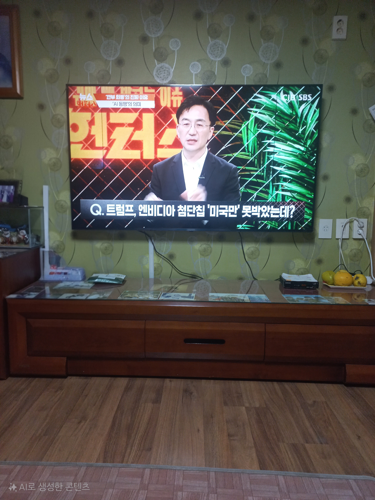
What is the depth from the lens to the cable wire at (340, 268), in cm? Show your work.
Edge pixels: (332, 270), (347, 269)
Actual span across the view ~ 9.2 cm
Apparent span = sqrt((347 - 332)**2 + (270 - 269)**2) = 15 px
Focal length ~ 360 px
Depth = focal length * actual span / apparent span = 360 * 9.2 / 15 = 220.8 cm
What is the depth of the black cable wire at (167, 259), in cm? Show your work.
Edge pixels: (138, 231), (196, 279)
Actual span across the view ~ 46.5 cm
Apparent span = sqrt((196 - 138)**2 + (279 - 231)**2) = 75 px
Depth = focal length * actual span / apparent span = 360 * 46.5 / 75 = 223.2 cm
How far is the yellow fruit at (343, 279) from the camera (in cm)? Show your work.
Edge pixels: (333, 278), (353, 278)
Actual span across the view ~ 11.6 cm
Apparent span = 353 - 333 = 20 px
Depth = focal length * actual span / apparent span = 360 * 11.6 / 20 = 208.8 cm
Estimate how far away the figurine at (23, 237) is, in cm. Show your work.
Edge pixels: (22, 227), (23, 243)
Actual span across the view ~ 9.2 cm
Apparent span = sqrt((23 - 22)**2 + (243 - 227)**2) = 16 px
Depth = focal length * actual span / apparent span = 360 * 9.2 / 16 = 207.0 cm
